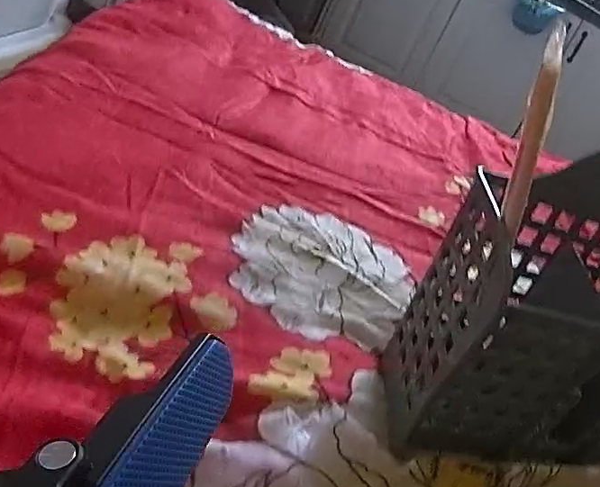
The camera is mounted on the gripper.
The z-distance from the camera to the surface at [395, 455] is 9 in.
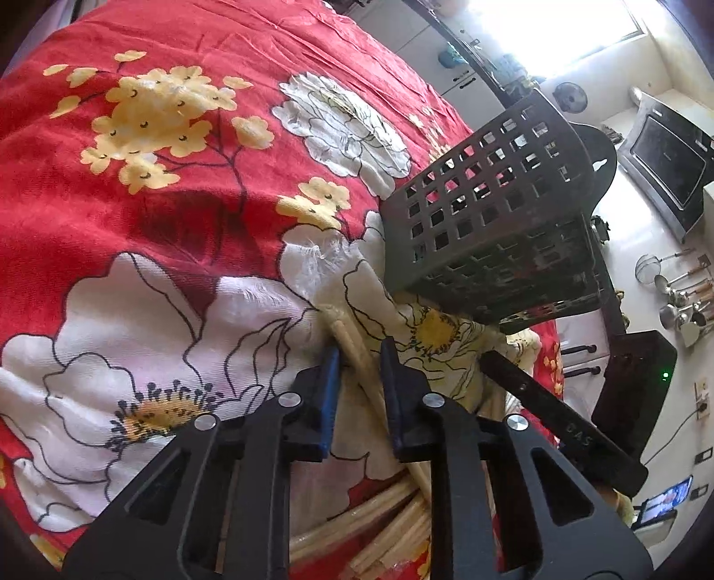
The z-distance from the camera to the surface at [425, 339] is 6 in.
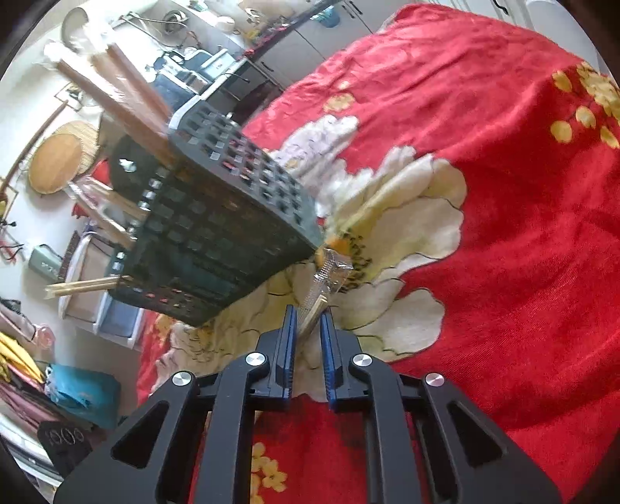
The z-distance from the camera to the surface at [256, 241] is 6 in.
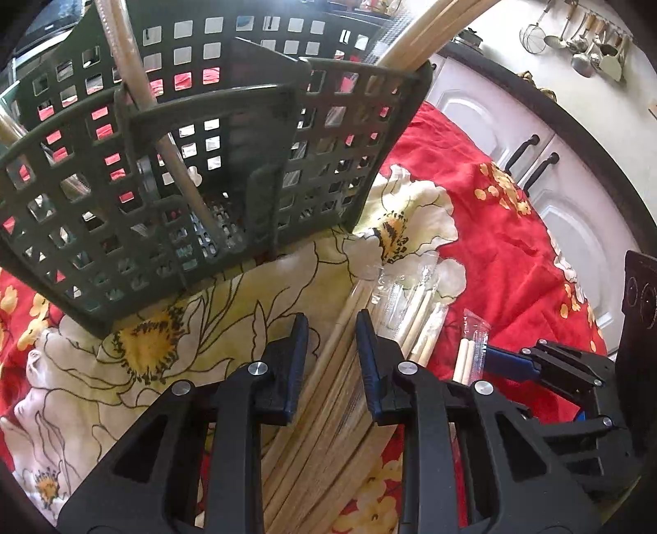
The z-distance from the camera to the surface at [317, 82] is 3 in.
